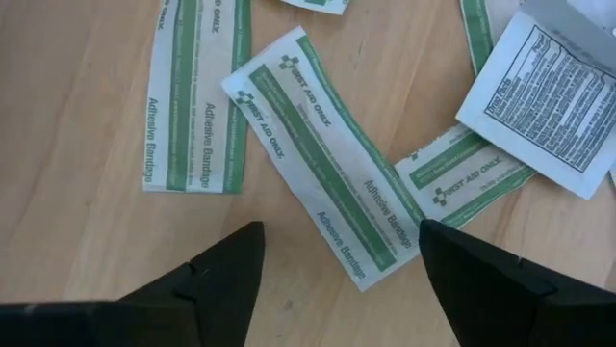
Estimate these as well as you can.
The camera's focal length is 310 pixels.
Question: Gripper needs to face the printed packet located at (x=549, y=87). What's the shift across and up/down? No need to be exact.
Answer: Right: 72 millimetres, up: 48 millimetres.

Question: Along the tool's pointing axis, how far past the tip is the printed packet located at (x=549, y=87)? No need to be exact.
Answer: About 14 millimetres.

